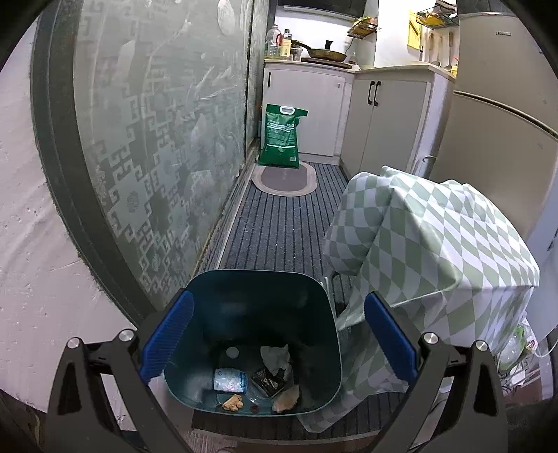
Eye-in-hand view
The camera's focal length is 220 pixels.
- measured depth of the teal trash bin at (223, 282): 13 inches
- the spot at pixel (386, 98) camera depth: 27 inches
